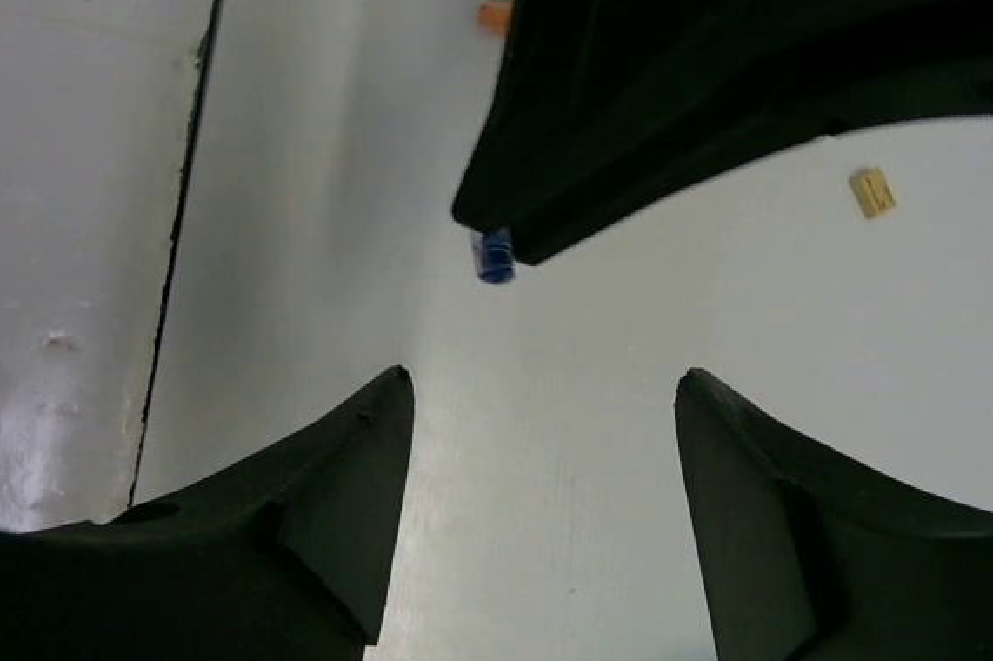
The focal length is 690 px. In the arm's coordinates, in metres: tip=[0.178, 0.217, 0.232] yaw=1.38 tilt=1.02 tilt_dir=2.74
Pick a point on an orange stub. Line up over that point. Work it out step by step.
Orange stub: at (493, 9)
Where the gripper would land: (404, 383)
Error right in the picture ≈ 0.046 m
Error up in the picture ≈ 0.227 m
Picture right, in the arm's axes = (cos(yaw), sin(yaw)) = (cos(1.38), sin(1.38)) = (0.190, 0.982)
Picture up, in the arm's axes = (-sin(yaw), cos(yaw)) = (-0.982, 0.190)
Move = error right × picture right + error up × picture up = 0.046 × (0.190, 0.982) + 0.227 × (-0.982, 0.190) = (-0.214, 0.088) m
New position = tip + move = (0.178, 0.217) + (-0.214, 0.088) = (-0.036, 0.305) m
Length of the move = √((-0.214)² + 0.088²) = 0.231 m
Lined up already (within 0.02 m)? 0.231 ≥ 0.02, so no
